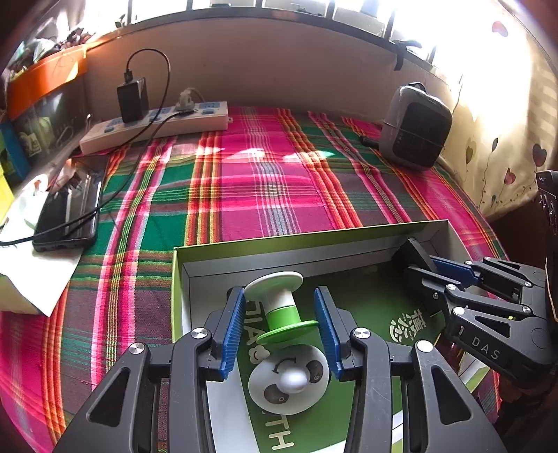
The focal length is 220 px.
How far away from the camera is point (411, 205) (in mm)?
233

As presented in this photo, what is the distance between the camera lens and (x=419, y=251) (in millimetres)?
143

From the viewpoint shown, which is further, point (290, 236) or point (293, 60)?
point (293, 60)

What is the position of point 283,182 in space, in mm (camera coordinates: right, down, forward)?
(5, -55, 212)

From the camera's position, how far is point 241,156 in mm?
236

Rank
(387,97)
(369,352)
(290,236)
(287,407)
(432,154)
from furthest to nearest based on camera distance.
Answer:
(387,97) → (432,154) → (290,236) → (287,407) → (369,352)

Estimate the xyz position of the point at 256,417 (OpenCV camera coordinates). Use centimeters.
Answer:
(-1.2, 10.0, 8.8)

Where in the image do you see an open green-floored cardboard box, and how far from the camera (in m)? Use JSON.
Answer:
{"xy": [181, 265], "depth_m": 0.120}

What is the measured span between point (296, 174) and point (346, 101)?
311 millimetres

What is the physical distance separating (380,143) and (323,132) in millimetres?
96

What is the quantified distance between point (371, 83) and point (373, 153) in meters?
0.214

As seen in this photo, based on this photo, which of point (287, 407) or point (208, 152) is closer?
point (287, 407)

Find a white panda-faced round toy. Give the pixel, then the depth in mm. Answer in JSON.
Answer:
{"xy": [289, 382], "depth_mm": 86}

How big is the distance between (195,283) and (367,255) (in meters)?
0.132

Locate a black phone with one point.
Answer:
(68, 216)

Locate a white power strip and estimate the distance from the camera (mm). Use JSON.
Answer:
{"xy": [197, 122], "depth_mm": 256}

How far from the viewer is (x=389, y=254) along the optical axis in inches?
6.66

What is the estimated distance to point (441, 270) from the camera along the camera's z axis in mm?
140

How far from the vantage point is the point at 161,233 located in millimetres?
155

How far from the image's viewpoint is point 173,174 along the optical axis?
0.201 m

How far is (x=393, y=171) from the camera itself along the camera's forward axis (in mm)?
275
